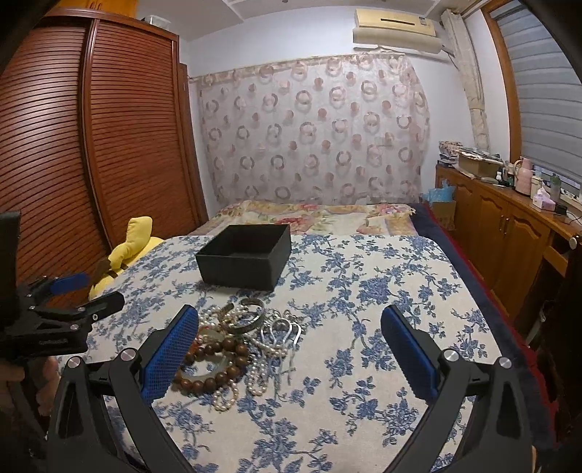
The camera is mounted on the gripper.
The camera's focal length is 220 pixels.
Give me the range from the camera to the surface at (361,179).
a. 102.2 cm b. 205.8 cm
b. 205.8 cm
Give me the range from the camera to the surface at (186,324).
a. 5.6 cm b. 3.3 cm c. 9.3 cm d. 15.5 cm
c. 9.3 cm
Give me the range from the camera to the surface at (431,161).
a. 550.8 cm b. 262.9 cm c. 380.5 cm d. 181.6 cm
d. 181.6 cm
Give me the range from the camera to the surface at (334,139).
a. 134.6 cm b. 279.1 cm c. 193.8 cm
c. 193.8 cm
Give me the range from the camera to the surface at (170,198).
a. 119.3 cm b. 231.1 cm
a. 119.3 cm
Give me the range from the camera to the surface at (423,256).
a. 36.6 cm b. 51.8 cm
a. 36.6 cm
